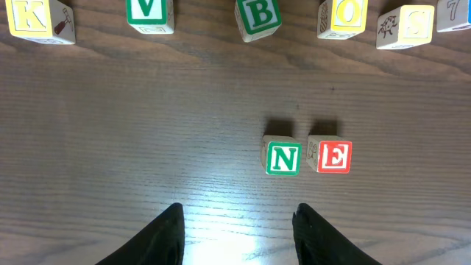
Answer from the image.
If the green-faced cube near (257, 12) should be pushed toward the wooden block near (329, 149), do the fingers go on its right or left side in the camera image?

left

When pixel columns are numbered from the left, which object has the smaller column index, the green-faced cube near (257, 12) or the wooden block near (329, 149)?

the green-faced cube

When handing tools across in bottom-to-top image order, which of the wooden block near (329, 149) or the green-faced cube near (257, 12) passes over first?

the wooden block

